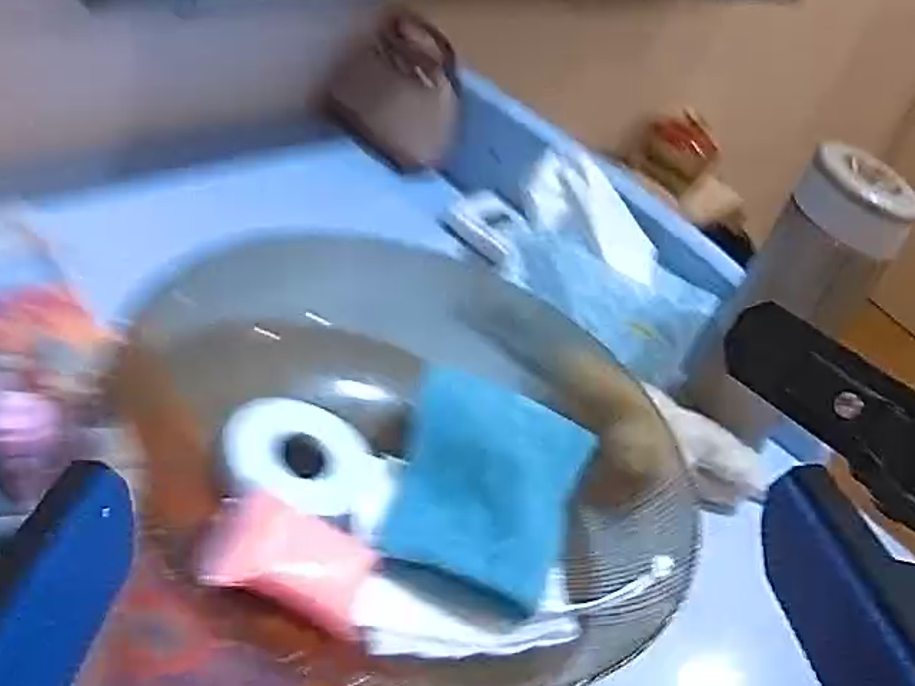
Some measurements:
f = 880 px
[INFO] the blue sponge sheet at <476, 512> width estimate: 3 inches.
